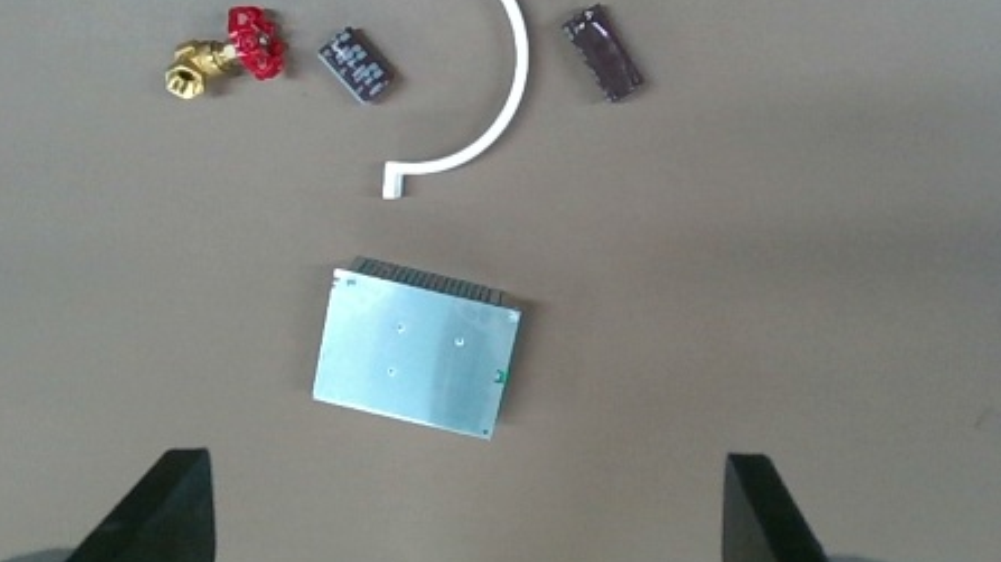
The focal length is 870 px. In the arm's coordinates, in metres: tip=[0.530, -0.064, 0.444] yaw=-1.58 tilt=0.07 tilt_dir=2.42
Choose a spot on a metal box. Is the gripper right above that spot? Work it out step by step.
Metal box: pixel (417, 343)
Spot straight below the gripper: (538, 170)
Offset right in the image ≈ -0.084 m
Offset up in the image ≈ -0.115 m
Image right, in the arm's axes = (cos(yaw), sin(yaw)) = (cos(-1.58), sin(-1.58)) = (-0.009, -1.000)
Image up, in the arm's axes = (-sin(yaw), cos(yaw)) = (1.000, -0.009)
Move = offset right × image right + offset up × image up = -0.084 × (-0.009, -1.000) + (-0.115) × (1.000, -0.009) = (-0.114, 0.085) m
New position = tip + move = (0.530, -0.064) + (-0.114, 0.085) = (0.416, 0.021) m
Distance to move = √((-0.114)² + 0.085²) = 0.142 m
Lined up (within 0.02 m)? 0.142 ≥ 0.02, so no
